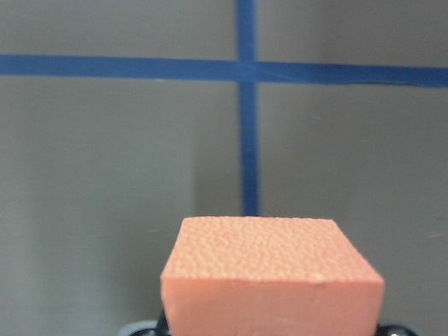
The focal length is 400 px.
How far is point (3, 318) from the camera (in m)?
0.223
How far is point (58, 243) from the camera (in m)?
0.215
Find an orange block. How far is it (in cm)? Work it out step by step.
Pixel: (271, 300)
Edge pixels: (166, 314), (378, 314)
Size in pixels = 378 - 166 = 212 px
Physical size ≈ 5.7 cm
Depth = focal length · physical size / size in pixels = 400 · 5.7 / 212 = 10.8 cm
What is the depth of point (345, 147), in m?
0.209
